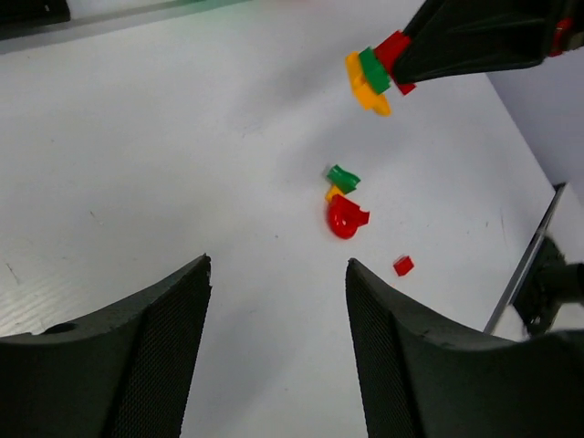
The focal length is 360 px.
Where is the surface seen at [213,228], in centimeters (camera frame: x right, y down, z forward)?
(-7.1, 0.7, 32.6)

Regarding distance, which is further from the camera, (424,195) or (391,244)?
(424,195)

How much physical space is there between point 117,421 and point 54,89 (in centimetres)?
30.2

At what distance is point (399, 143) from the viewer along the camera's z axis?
1.629ft

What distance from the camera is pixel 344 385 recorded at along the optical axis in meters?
0.355

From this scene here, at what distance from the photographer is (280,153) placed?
0.387m

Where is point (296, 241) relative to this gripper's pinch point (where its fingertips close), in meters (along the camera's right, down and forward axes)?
(0.011, 0.003, 0.220)

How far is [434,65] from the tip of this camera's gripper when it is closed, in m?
0.158

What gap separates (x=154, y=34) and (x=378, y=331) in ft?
1.198

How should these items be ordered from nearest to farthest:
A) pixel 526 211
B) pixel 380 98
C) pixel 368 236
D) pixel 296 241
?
pixel 380 98
pixel 296 241
pixel 368 236
pixel 526 211

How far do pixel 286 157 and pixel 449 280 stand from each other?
0.911 feet

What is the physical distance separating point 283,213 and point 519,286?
42.1cm

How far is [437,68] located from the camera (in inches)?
8.43

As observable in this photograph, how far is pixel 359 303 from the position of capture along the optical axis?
0.388ft

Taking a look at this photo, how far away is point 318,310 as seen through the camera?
361 millimetres

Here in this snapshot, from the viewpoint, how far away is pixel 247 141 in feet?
1.212

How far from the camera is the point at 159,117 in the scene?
32.7cm

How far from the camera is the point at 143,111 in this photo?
32.1 cm

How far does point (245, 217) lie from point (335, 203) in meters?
0.101

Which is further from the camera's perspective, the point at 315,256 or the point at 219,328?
the point at 315,256

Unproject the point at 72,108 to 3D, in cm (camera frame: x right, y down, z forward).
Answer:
(-18.0, -9.3, 29.1)

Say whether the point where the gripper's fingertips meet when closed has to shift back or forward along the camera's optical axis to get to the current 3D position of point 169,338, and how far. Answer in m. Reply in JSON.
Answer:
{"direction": "back", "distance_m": 0.047}

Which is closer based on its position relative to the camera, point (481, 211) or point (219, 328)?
point (219, 328)

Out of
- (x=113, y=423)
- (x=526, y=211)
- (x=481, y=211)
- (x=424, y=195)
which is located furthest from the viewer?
(x=526, y=211)

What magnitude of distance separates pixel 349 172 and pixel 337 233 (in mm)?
87

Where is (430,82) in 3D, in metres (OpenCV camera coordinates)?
(0.228, -0.227, 0.579)

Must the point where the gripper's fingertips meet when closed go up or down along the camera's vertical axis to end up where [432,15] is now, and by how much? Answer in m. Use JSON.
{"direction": "up", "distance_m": 0.137}
